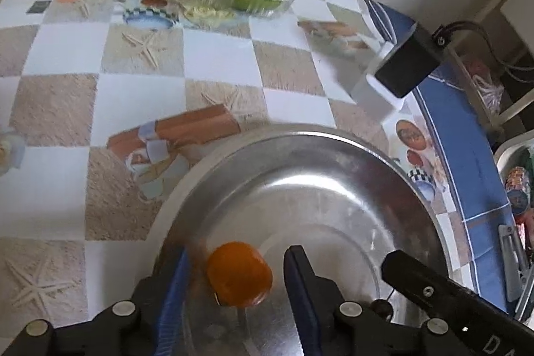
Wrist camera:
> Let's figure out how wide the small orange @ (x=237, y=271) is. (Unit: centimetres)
Around 3.0 cm, I'd say.
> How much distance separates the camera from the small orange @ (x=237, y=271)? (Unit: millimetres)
That's 143 mm.
